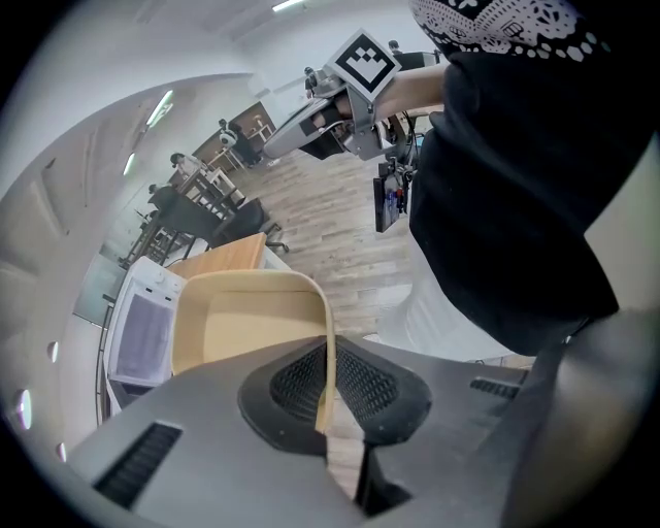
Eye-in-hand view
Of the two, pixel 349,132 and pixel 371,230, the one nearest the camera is pixel 349,132.
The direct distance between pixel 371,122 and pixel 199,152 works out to 607 cm.
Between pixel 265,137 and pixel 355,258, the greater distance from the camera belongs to pixel 265,137.
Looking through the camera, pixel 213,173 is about 200 cm away.
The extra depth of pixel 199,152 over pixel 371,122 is 319 cm.
